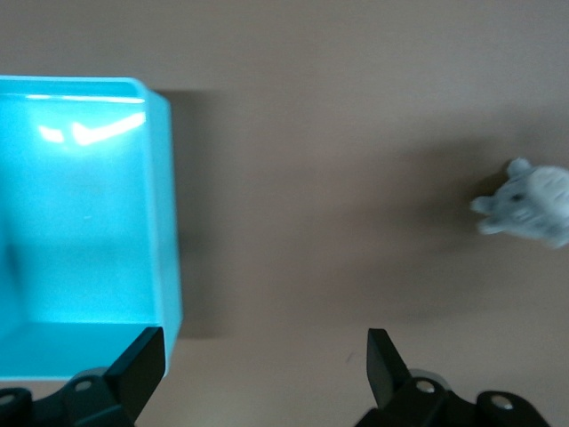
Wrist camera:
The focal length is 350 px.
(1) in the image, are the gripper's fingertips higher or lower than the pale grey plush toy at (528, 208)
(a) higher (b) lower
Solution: b
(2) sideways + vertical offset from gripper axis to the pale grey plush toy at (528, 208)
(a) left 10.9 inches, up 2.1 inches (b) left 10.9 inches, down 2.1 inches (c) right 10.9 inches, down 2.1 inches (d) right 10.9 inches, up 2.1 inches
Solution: d
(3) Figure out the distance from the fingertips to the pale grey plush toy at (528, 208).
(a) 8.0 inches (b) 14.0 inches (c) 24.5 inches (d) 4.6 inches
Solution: b
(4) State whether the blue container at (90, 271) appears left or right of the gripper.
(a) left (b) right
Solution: a
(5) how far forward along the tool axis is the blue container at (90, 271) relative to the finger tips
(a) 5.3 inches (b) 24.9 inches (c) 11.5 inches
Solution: c
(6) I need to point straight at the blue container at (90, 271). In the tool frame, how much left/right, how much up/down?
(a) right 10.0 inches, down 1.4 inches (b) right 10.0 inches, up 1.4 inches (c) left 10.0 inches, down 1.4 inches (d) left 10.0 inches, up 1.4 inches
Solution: c
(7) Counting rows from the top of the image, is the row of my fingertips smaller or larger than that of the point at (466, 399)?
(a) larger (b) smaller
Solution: b
